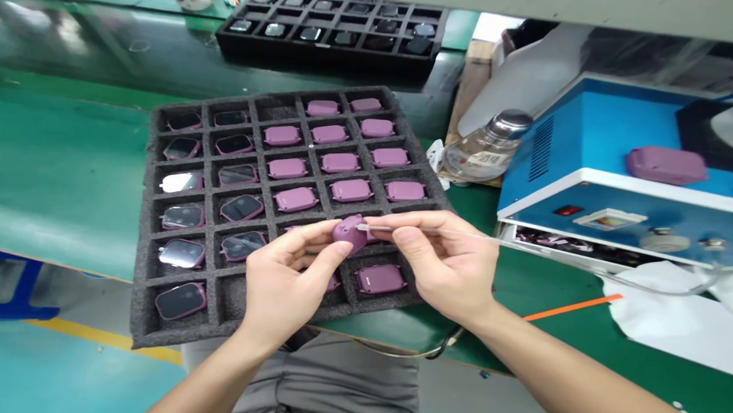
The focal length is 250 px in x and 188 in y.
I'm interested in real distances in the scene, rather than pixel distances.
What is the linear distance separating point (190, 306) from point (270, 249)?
0.133 meters

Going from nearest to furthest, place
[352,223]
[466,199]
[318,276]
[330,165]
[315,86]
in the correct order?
1. [318,276]
2. [352,223]
3. [330,165]
4. [466,199]
5. [315,86]

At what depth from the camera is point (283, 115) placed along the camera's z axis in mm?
402

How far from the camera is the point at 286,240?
0.189 metres

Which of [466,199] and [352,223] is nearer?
[352,223]

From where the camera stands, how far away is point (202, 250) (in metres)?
0.246

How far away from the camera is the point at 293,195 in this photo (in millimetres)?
303

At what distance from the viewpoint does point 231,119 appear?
364mm

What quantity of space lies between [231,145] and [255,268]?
0.257 meters

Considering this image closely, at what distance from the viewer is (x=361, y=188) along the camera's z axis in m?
0.324

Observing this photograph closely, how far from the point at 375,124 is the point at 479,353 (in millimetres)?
406

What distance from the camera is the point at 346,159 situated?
349 mm

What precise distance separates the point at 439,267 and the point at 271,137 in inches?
12.41

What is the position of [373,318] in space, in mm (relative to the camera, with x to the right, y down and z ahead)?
(9, 172, 272)

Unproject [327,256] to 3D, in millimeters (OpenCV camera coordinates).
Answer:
(-33, 55, 200)

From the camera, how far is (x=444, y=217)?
0.198 meters

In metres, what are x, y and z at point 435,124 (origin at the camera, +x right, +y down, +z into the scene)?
(0.111, -0.177, 0.469)

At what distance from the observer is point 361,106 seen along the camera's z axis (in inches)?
16.42

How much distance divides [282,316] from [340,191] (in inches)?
8.07

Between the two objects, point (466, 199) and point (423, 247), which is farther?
point (466, 199)

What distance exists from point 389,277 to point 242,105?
38.6 centimetres

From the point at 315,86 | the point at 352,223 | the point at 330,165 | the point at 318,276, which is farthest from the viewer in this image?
the point at 315,86

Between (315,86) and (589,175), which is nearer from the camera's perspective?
(589,175)
